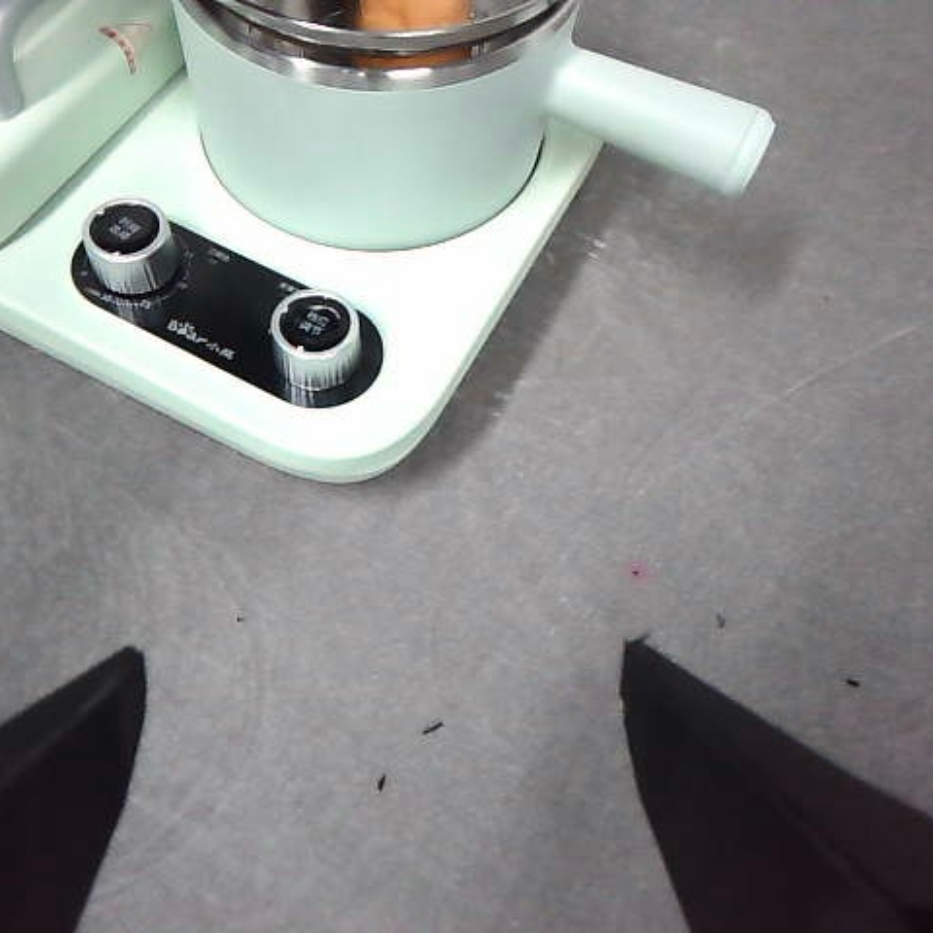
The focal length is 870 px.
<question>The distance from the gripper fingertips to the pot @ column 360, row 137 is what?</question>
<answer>From the fingertips, the distance to the pot @ column 360, row 137 comes to 23.9 centimeters.</answer>
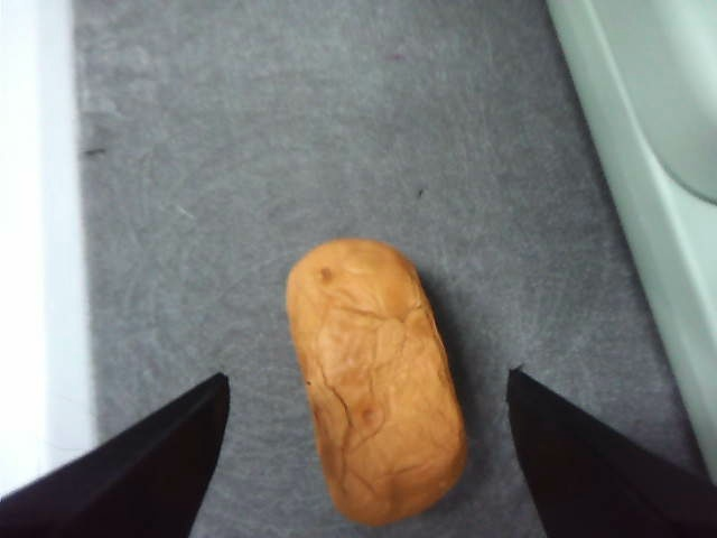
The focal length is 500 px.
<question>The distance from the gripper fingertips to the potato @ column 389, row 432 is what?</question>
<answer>From the fingertips, the distance to the potato @ column 389, row 432 comes to 3.3 centimeters.</answer>
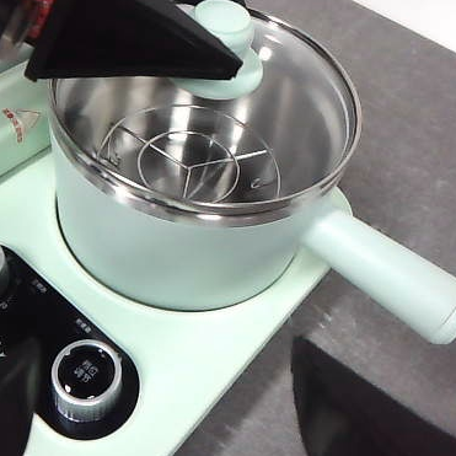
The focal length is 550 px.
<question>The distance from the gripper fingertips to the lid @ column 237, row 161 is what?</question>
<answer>From the fingertips, the distance to the lid @ column 237, row 161 comes to 22.8 centimeters.</answer>
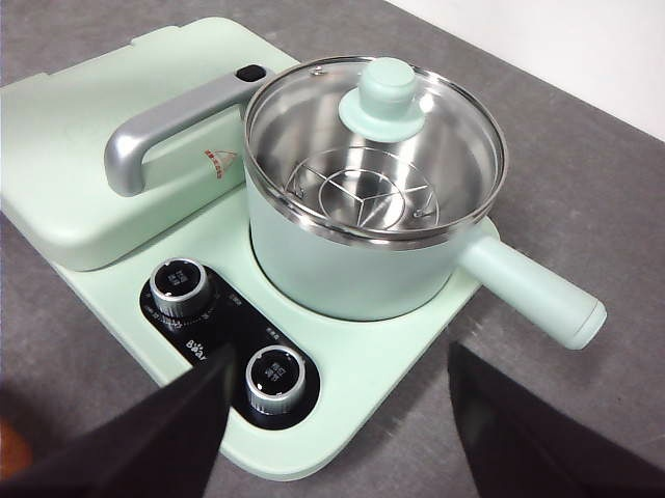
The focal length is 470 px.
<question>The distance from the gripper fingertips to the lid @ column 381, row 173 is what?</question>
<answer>From the fingertips, the distance to the lid @ column 381, row 173 comes to 23.3 centimeters.</answer>
